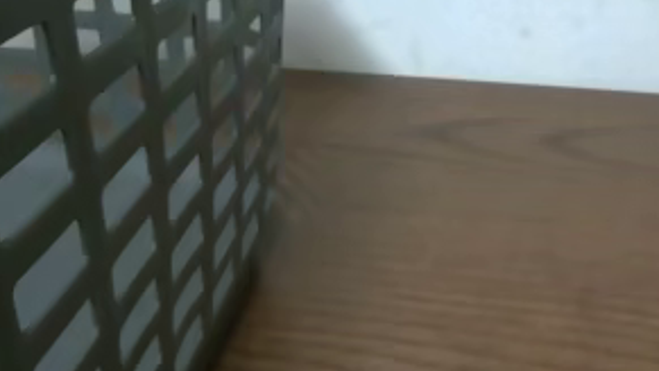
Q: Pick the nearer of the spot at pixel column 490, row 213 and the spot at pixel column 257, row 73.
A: The spot at pixel column 257, row 73 is nearer.
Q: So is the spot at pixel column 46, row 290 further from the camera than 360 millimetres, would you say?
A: no
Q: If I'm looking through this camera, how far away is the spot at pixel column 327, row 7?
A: Around 603 millimetres.
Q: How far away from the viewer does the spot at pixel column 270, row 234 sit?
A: Close to 435 millimetres.
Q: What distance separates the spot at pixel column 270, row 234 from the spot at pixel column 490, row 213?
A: They're about 130 millimetres apart.
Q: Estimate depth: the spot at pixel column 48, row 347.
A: Estimated at 184 millimetres.
